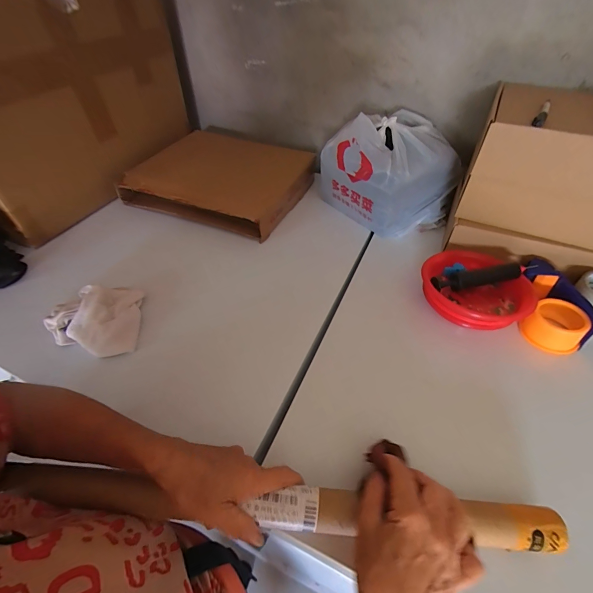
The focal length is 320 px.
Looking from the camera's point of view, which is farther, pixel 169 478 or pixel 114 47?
pixel 114 47

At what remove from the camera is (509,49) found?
60.1cm

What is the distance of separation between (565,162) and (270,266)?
511mm

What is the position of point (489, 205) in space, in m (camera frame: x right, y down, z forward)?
(0.326, -0.153, 0.536)

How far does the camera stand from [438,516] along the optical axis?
26.4 cm

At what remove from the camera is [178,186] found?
27.30 inches

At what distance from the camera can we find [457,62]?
0.644m

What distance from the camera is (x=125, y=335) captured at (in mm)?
462

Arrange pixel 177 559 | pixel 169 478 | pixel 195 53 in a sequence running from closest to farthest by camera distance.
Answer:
pixel 169 478 < pixel 177 559 < pixel 195 53

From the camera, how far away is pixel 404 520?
0.248 m

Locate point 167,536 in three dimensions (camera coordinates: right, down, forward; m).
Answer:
(-0.131, 0.244, 0.323)

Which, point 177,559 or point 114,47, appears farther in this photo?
point 114,47

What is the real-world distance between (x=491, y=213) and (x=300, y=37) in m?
0.572

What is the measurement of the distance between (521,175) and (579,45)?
308 millimetres

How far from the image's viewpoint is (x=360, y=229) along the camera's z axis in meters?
0.684

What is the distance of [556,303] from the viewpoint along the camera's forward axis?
1.560 ft

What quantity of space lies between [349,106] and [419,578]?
891 millimetres

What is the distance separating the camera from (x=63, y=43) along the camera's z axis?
574mm

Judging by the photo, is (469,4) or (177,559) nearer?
(177,559)

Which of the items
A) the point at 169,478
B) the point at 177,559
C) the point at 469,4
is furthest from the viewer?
the point at 469,4

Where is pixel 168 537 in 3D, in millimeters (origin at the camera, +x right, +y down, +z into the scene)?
(-130, 246, 325)

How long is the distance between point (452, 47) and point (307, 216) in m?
0.434

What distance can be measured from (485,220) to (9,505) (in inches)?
27.68
